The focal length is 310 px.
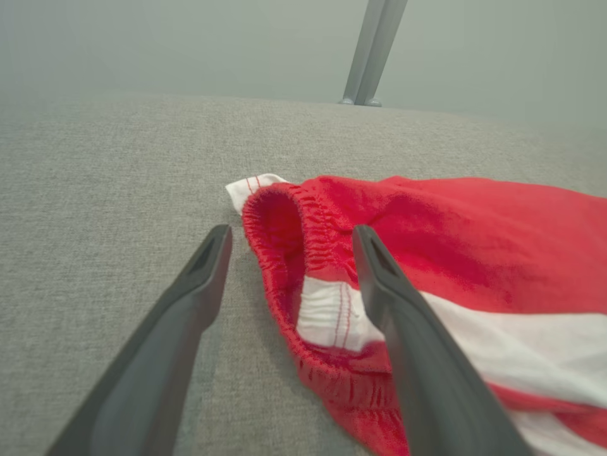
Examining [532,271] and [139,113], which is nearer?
[532,271]

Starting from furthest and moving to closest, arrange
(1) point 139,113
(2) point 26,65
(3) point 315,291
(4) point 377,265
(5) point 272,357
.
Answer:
1. (2) point 26,65
2. (1) point 139,113
3. (5) point 272,357
4. (3) point 315,291
5. (4) point 377,265

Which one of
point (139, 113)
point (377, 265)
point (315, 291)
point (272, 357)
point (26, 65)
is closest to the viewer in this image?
point (377, 265)

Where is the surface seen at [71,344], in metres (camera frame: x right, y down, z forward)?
(-0.093, 0.047, 0.118)

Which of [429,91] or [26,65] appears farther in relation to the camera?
[429,91]

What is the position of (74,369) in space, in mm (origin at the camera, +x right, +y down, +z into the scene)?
(-88, 55, 113)

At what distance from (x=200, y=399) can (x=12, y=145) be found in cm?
21.7

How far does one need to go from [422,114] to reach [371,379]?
1.034ft

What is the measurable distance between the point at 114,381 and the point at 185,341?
0.016 meters

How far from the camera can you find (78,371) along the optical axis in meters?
0.113

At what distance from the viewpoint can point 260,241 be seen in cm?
12.5

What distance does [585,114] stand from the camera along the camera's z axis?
81.3cm

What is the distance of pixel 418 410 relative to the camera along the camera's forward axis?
64mm

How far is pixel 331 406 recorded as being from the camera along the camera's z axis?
0.385 ft

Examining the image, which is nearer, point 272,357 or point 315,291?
point 315,291

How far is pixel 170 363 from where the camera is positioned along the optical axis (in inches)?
2.51

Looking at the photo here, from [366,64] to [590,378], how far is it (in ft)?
2.037

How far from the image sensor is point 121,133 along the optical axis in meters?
0.220

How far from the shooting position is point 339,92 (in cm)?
62.8

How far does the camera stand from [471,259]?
0.117 meters

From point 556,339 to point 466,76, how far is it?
28.38 inches

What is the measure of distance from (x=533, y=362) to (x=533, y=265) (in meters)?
0.033

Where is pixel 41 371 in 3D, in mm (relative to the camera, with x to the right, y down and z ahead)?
(-100, 55, 110)
